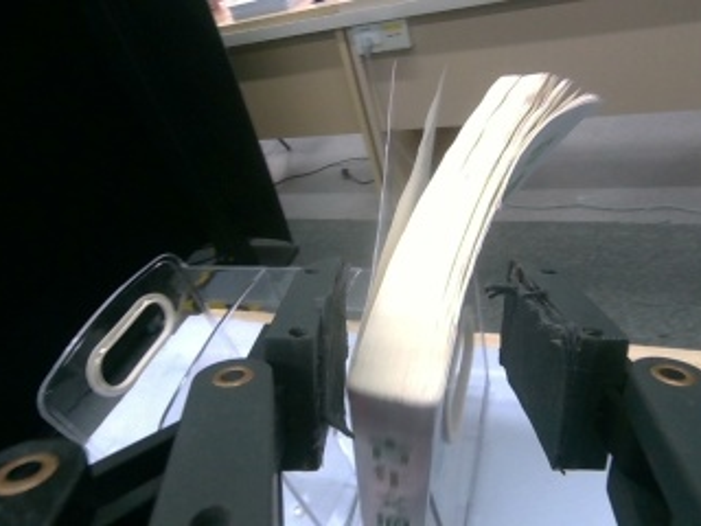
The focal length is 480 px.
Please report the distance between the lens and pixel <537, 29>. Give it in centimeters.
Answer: 123.5 centimeters
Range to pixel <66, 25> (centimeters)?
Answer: 119.1 centimeters
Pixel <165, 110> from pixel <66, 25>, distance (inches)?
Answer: 10.9 inches
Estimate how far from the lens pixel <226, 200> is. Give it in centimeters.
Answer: 152.4 centimeters
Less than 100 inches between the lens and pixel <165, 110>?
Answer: yes
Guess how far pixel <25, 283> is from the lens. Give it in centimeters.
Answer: 117.5 centimeters
